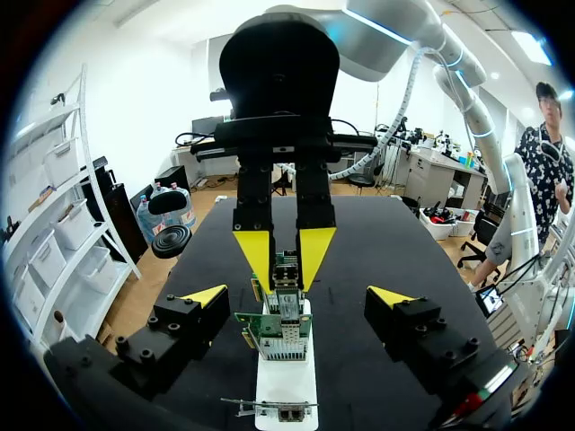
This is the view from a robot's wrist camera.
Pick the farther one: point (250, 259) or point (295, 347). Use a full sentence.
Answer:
Between point (250, 259) and point (295, 347), the object deeper in the scene is point (295, 347).
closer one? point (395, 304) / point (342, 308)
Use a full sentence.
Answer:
Between point (395, 304) and point (342, 308), the one more in the foreground is point (395, 304).
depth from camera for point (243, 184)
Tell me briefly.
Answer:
The picture puts point (243, 184) at a depth of 11.7 cm.
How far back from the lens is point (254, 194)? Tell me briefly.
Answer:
Looking through the camera, point (254, 194) is about 11.4 cm away.
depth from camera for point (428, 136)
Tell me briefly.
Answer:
Point (428, 136) sits 200.2 cm from the camera.
